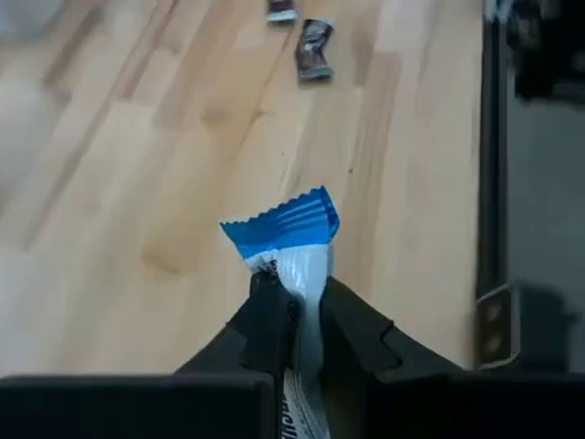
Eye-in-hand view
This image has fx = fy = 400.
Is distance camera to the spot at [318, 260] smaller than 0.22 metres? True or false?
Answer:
True.
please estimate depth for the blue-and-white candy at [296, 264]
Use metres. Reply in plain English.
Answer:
The camera is separated from the blue-and-white candy at [296, 264] by 0.094 metres.
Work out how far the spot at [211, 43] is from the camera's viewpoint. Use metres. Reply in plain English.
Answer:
The distance between the lens and the spot at [211, 43] is 0.385 metres.
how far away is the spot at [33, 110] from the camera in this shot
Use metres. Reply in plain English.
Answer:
The estimated depth of the spot at [33, 110] from the camera is 0.346 metres.
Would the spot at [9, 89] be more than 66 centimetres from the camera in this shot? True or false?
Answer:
False.
